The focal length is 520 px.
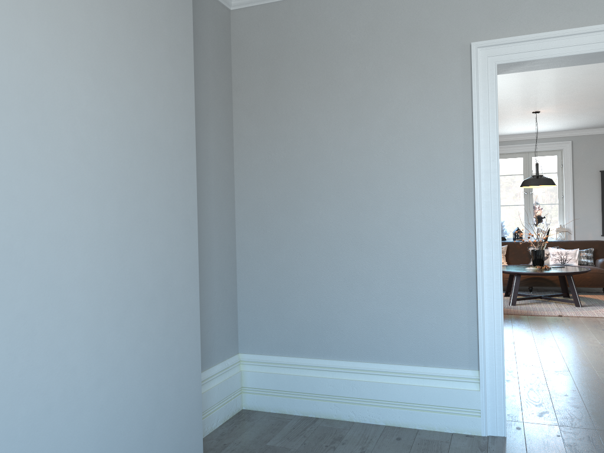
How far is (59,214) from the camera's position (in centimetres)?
175

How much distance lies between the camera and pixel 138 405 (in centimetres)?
211

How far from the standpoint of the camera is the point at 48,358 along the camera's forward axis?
1694 millimetres

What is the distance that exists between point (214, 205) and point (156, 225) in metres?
1.02

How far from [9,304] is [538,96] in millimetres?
6563

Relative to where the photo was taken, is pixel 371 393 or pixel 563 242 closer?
pixel 371 393

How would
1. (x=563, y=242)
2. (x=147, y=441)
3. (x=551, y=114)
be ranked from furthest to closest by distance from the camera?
(x=563, y=242) > (x=551, y=114) > (x=147, y=441)

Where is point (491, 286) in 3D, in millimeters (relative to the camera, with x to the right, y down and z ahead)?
(1057, 353, 2915)

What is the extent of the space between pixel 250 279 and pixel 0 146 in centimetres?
208

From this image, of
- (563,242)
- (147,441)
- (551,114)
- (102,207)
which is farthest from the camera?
(563,242)

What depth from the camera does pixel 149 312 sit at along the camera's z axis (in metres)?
2.18

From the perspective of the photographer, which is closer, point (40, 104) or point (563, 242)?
point (40, 104)

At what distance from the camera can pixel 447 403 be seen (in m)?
2.98

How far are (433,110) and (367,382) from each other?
1.66 metres

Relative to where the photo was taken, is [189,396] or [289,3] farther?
[289,3]

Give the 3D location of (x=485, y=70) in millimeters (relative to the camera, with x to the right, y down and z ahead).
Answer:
(1025, -852, 2919)

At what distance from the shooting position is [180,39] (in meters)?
2.45

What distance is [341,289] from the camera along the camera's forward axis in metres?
3.24

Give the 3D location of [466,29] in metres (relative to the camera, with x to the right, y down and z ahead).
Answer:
(0.93, -1.10, 2.97)

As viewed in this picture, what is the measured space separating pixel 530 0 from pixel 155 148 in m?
2.17

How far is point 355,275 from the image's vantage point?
3214mm

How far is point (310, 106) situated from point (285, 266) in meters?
1.03

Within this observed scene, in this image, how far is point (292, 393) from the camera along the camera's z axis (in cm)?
332
